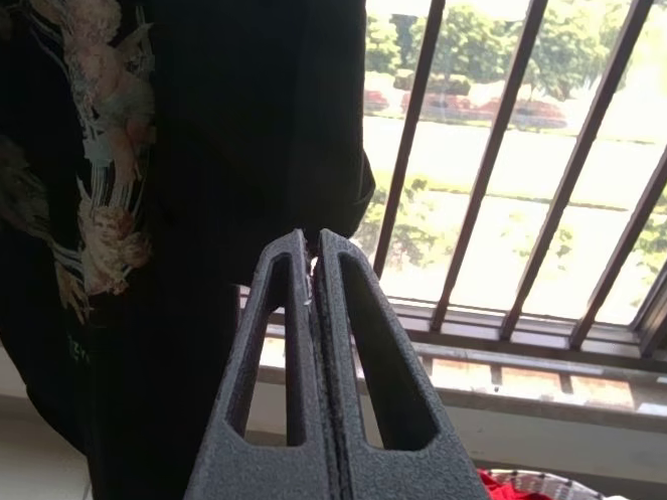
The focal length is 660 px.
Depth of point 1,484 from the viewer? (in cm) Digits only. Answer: 120.3
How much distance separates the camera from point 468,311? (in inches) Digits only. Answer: 49.9
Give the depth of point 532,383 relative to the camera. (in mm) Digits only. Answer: 1230
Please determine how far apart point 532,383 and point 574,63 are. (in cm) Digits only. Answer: 56.9
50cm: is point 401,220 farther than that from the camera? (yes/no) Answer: Yes
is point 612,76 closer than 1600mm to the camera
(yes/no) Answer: Yes
